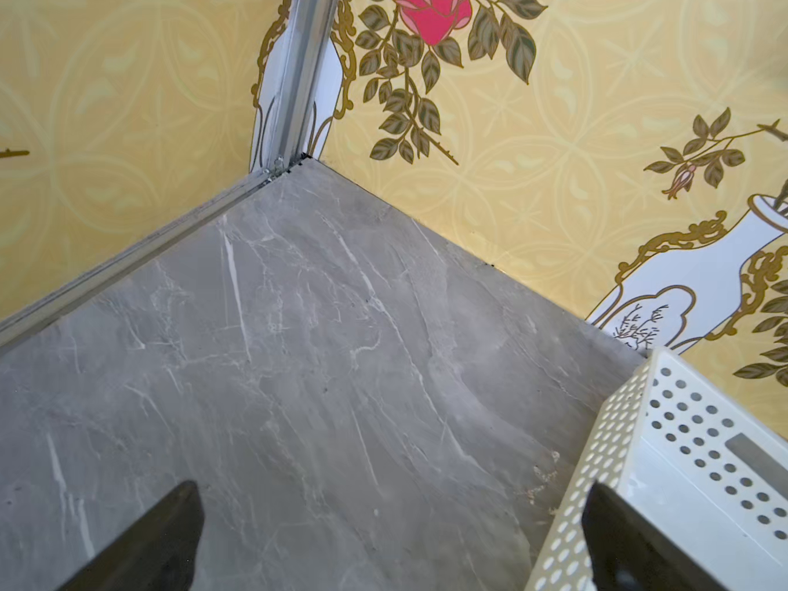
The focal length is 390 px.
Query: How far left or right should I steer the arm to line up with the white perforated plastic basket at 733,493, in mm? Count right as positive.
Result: 319
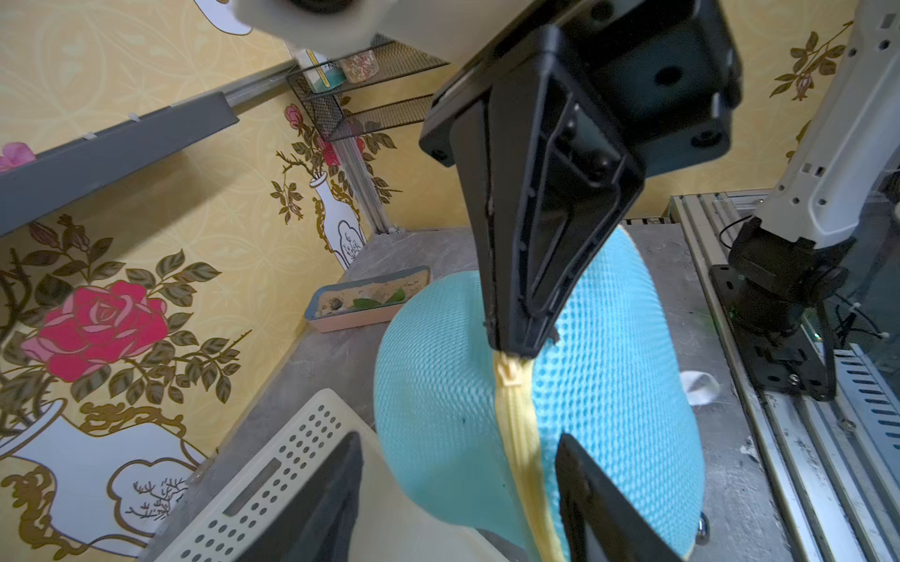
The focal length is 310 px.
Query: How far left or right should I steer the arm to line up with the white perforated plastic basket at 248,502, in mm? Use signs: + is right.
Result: -248
